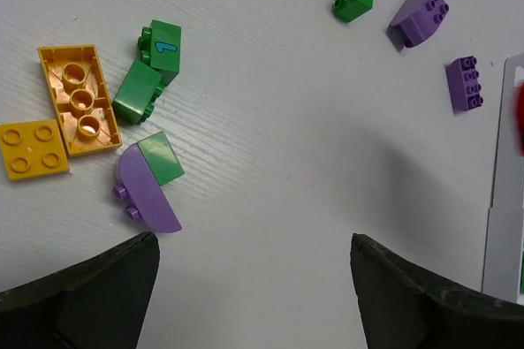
To slide the purple brick near (465,88) toward the centre of the photo, which side of it should I push, left or right?
Options: left | right
-> right
On a mirror-reversed display of this view, which side of the green brick near (161,158) would the purple brick near (465,88) show up on, right or left?
Options: right | left
-> left
For a time-of-flight sensor at the lens, would the green brick near (161,158) or the purple brick near (465,88) return its echo later? Answer the purple brick near (465,88) or the green brick near (161,158).
Options: the purple brick | the green brick
-> the purple brick
